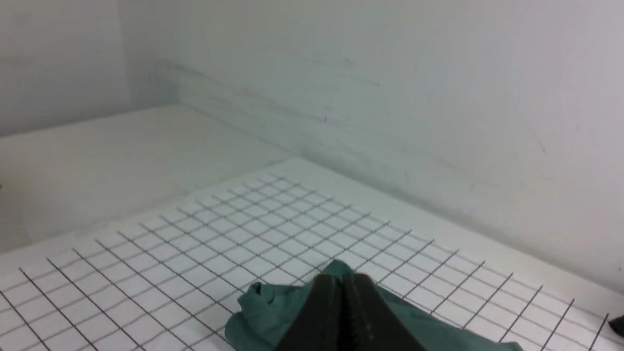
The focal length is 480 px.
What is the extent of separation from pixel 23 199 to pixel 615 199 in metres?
1.03

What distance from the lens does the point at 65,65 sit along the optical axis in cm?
137.6

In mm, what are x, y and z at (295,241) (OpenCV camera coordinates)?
(-28, 115, 831)

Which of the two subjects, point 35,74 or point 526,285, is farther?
point 35,74

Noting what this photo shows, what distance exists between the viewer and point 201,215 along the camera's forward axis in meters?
0.90

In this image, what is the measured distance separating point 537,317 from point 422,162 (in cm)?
36.1

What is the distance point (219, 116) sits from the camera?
1.33m

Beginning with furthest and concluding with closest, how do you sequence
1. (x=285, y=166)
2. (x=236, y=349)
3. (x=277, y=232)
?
1. (x=285, y=166)
2. (x=277, y=232)
3. (x=236, y=349)

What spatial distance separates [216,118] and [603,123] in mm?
963

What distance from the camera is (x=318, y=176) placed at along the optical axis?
3.531ft

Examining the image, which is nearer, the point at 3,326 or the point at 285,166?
the point at 3,326

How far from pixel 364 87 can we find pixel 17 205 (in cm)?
69.7

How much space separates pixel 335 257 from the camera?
79.0 cm

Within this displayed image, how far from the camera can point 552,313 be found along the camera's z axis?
0.67 m

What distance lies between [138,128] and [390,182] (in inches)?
28.37

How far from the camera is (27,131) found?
135.0 cm

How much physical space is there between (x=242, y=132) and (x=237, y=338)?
77.9 centimetres

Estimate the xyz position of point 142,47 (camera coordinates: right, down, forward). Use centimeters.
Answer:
(-51.6, -39.1, 149.5)

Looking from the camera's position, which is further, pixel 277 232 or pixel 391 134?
pixel 391 134

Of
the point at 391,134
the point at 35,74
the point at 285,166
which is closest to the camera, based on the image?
the point at 391,134

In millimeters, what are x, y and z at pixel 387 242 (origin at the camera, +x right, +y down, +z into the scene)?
(133, 118, 835)

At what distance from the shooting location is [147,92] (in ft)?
5.23

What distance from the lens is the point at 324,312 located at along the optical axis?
0.09 m
